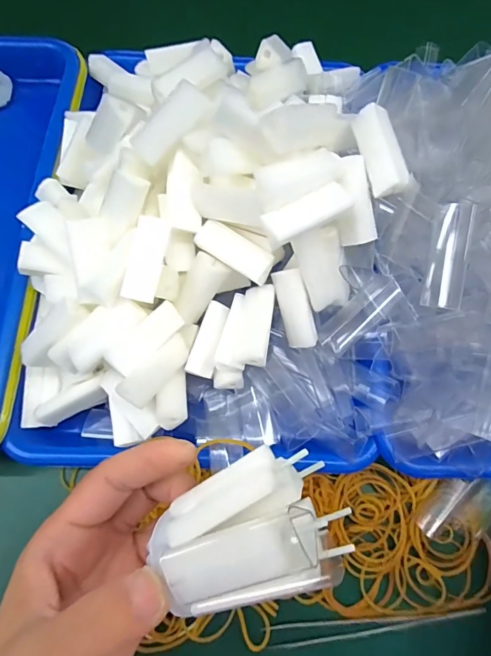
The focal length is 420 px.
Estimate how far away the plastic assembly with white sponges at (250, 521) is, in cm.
14.5
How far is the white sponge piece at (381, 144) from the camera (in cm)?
22.6
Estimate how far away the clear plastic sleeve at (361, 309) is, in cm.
25.4
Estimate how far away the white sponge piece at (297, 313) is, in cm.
24.3
